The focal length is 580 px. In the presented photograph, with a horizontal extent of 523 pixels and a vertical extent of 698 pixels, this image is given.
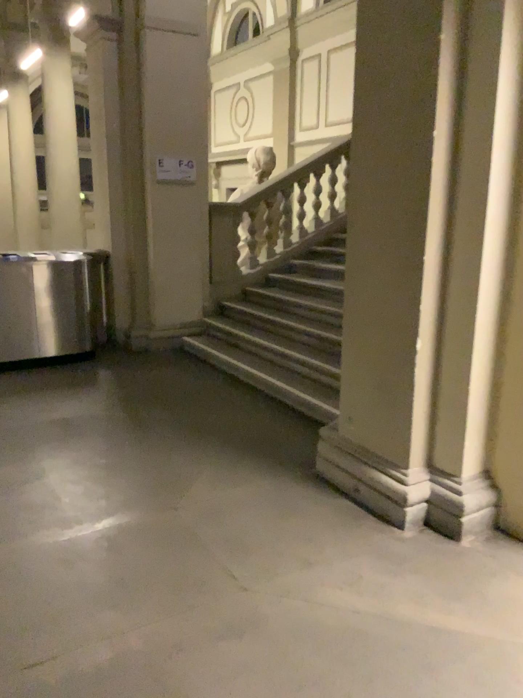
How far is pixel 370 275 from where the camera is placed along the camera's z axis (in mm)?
2893

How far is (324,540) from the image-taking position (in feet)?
8.66

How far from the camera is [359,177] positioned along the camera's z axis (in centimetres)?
284

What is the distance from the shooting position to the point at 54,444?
364 cm

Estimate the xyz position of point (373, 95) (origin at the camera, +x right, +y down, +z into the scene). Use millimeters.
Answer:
(530, -1155, 2738)

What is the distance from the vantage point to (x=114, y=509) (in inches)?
113

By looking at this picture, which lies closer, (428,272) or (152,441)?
(428,272)

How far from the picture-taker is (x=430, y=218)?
256cm

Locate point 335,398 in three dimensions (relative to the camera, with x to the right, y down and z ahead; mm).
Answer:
(543, 412, 4234)

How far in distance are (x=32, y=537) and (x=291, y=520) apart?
46.9 inches

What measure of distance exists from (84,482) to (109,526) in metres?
0.51

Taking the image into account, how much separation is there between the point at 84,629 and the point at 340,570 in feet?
3.35

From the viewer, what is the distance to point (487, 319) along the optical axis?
2582mm

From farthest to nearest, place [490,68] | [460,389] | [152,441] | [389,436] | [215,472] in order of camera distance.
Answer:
[152,441] > [215,472] > [389,436] > [460,389] > [490,68]

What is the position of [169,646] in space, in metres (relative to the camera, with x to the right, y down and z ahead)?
(-0.31, 1.04, 1.98)

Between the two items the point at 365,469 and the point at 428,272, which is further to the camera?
the point at 365,469

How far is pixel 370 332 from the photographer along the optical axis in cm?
294

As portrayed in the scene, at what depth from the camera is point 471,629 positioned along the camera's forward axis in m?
2.09

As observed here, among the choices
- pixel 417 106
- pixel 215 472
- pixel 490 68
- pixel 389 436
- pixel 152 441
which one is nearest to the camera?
pixel 490 68

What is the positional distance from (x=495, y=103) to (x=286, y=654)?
7.33 ft

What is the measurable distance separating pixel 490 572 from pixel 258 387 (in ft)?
8.20

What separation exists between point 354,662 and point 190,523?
1.07m

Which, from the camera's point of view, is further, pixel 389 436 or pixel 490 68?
pixel 389 436
